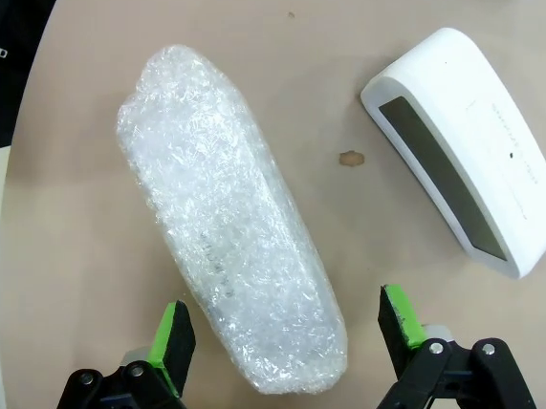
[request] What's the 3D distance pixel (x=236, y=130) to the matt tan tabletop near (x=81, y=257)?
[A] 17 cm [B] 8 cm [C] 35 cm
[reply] [A]
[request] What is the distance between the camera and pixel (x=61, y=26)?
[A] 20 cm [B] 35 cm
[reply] [A]
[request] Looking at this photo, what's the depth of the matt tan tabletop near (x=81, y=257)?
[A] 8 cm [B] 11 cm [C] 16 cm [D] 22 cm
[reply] [D]
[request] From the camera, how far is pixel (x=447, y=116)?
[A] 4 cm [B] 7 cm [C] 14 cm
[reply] [C]
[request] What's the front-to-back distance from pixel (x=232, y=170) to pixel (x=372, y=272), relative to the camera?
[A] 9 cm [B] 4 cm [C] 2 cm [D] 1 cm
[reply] [A]
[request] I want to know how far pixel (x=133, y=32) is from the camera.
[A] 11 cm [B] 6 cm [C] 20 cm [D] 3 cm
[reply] [C]
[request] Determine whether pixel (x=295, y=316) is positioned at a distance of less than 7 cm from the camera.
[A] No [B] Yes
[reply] [A]
